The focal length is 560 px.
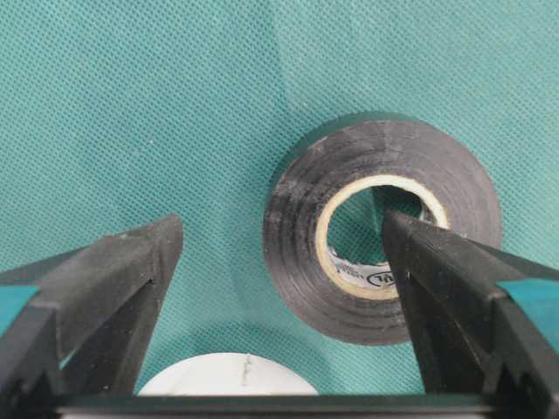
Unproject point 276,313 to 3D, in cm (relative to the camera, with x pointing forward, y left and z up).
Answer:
(18.4, -0.2, -3.6)

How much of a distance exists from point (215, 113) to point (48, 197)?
0.059 meters

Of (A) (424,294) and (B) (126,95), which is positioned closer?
(A) (424,294)

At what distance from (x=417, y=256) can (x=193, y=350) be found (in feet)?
0.296

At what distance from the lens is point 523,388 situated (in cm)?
8.6

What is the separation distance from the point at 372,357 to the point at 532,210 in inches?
2.77

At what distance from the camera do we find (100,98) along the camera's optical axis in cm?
16.5

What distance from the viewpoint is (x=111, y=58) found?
0.532ft

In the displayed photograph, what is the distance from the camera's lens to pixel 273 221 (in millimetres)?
156

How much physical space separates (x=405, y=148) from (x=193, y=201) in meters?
0.066

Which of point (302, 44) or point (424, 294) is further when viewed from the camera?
point (302, 44)

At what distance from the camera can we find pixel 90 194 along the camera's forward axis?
0.173 m

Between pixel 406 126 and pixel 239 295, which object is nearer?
pixel 406 126

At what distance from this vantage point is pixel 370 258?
17.6cm

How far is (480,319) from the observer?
101 mm

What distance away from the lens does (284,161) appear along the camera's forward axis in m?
0.163

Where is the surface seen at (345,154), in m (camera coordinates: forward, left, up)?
(0.151, -0.020, 0.014)

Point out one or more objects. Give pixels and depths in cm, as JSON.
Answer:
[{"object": "black tape roll", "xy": [382, 228], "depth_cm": 16.6}, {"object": "small white tape roll", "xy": [228, 374], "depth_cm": 17.4}]
